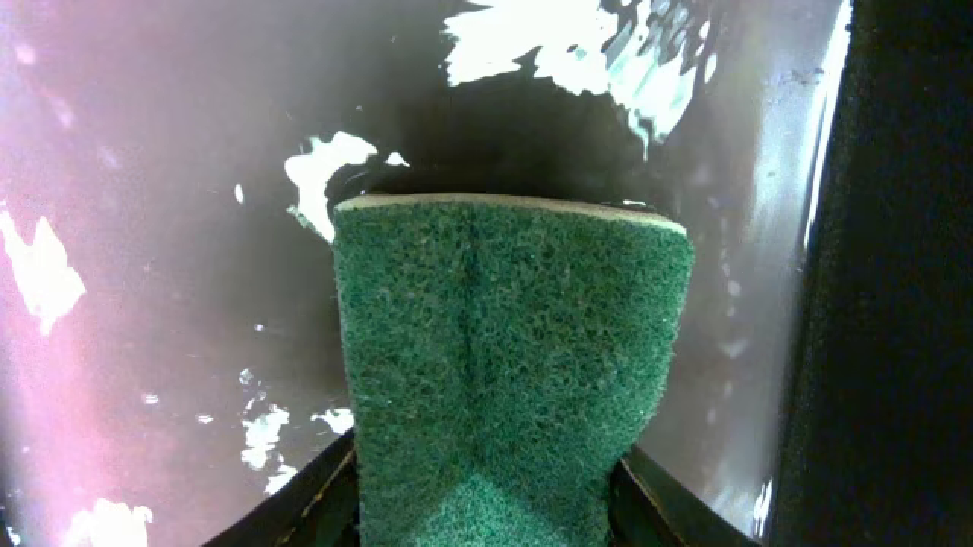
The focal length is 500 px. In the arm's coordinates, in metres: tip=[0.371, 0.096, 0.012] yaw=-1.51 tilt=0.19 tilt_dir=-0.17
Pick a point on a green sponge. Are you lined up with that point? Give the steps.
Green sponge: pixel (511, 295)
Going straight down, the gripper lands at: (481, 452)
Offset right in the picture ≈ 0.004 m
Offset up in the picture ≈ 0.036 m
Picture right, in the arm's axes = (cos(yaw), sin(yaw)) = (cos(-1.51), sin(-1.51)) = (0.061, -0.998)
Picture up, in the arm's axes = (-sin(yaw), cos(yaw)) = (0.998, 0.061)
Move = offset right × picture right + offset up × picture up = 0.004 × (0.061, -0.998) + 0.036 × (0.998, 0.061) = (0.036, -0.002) m
New position = tip + move = (0.371, 0.096) + (0.036, -0.002) = (0.407, 0.094) m
Length of the move = √(0.036² + (-0.002)²) = 0.036 m
Lined up (within 0.02 m)? 0.036 ≥ 0.02, so no
